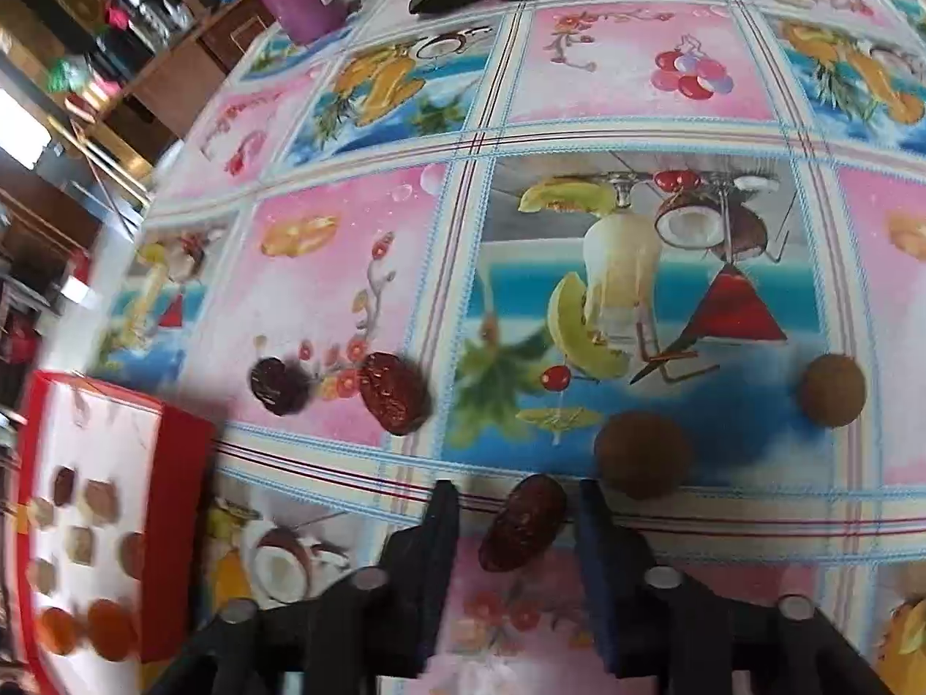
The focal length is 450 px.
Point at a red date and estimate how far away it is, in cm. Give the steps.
Pixel: (525, 530)
Opposite edges: (500, 511), (550, 546)
Span in the image = √((550 − 500)² + (546 − 511)²) = 61 px
Actual span ≈ 1.7 cm
Distance = focal length × actual span / span in the image = 450 × 1.7 / 61 = 12.5 cm
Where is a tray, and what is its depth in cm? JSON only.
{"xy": [178, 467], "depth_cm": 14.3}
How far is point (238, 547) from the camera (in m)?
0.151
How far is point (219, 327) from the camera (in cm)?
19.5
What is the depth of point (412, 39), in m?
0.241
